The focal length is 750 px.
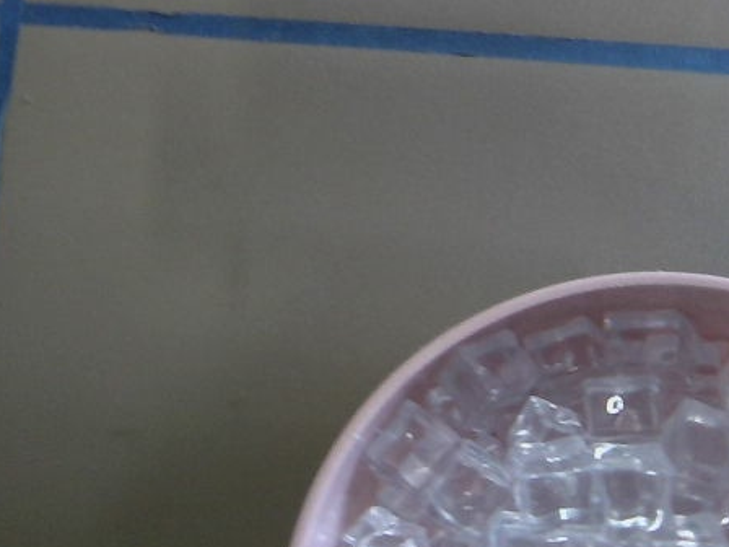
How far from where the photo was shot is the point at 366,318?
1.006 feet

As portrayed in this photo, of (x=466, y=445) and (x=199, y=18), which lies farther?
(x=199, y=18)

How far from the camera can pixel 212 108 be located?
306 millimetres

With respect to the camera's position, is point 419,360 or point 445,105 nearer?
point 419,360

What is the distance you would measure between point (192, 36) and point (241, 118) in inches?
1.57

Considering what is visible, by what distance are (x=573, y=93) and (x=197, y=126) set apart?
0.502ft

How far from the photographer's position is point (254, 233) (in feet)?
1.01

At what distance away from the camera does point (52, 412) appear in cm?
31.2

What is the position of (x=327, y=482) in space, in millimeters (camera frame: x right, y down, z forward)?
(-10, 58, 211)

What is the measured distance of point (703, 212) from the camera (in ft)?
0.99

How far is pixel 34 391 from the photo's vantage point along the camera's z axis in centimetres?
31.2

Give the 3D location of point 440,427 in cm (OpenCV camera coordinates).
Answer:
(2.5, 5.1, 25.5)

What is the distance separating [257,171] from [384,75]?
6.5cm

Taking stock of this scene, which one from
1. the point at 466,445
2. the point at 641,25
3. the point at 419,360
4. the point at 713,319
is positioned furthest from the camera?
the point at 641,25

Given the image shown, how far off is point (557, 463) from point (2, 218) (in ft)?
0.78

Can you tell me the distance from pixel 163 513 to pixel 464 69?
0.22m

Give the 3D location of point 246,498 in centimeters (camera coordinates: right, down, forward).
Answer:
(-4.8, 9.2, 31.0)

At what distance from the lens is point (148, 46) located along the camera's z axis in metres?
0.31

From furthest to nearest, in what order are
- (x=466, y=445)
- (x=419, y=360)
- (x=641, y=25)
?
(x=641, y=25) → (x=466, y=445) → (x=419, y=360)

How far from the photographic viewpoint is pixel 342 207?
30.5cm

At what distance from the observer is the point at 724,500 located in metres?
0.25

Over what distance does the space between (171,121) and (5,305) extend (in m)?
0.10
